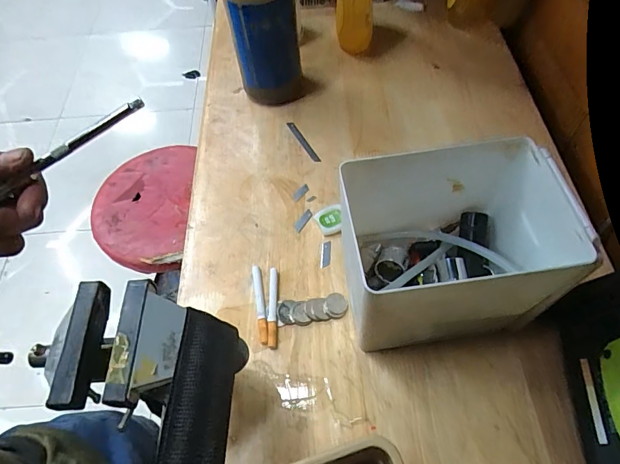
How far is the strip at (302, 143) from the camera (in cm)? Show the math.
Edge pixels: (288, 122), (318, 162)
True span ≈ 6.5 cm
Span in pixels = sqrt((318 - 288)^2 + (162 - 122)^2) = 50 px
Focal length ≈ 410 px
Distance from the camera = focal length * true span / span in pixels = 410 * 6.5 / 50 = 53.3 cm
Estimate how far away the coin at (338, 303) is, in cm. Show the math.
Edge pixels: (336, 292), (336, 317)
True span ≈ 2.5 cm
Span in pixels = 317 - 292 = 25 px
Distance from the camera = focal length * true span / span in pixels = 410 * 2.5 / 25 = 41.0 cm
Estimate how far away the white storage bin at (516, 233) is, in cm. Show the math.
Edge pixels: (345, 276), (596, 233)
True span ≈ 21.8 cm
Span in pixels = sqrt((596 - 345)^2 + (276 - 233)^2) = 255 px
Distance from the camera = focal length * true span / span in pixels = 410 * 21.8 / 255 = 35.1 cm
